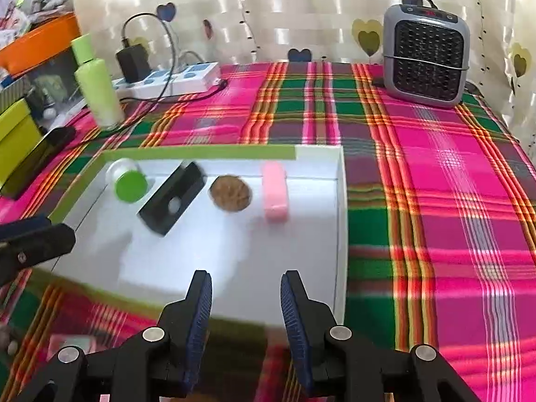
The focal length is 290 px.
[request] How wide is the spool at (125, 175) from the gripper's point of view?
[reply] Approximately 2.9 cm.
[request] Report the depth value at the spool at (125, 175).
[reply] Around 23.9 cm.
